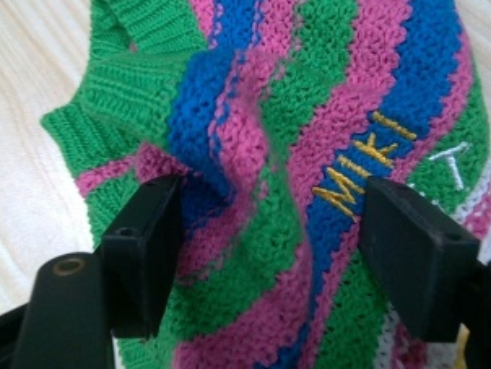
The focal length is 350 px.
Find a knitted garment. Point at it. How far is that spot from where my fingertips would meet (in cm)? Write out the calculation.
Where the fingertips would meet: pixel (264, 194), depth ≈ 11.2 cm
Knitted garment: pixel (277, 88), depth ≈ 9.6 cm
Forward = object depth - fingertip depth = 9.6 - 11.2 = -1.6 cm
Right of the fingertips ≈ 0.2 cm
Down from the fingertips ≈ -3.0 cm
Distance = √(forward² + right² + down²) = √((-1.6)² + 0.2² + (-3.0)²) = 3.4 cm
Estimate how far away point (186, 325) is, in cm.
8.9
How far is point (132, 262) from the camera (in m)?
0.065
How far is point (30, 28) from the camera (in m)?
0.151
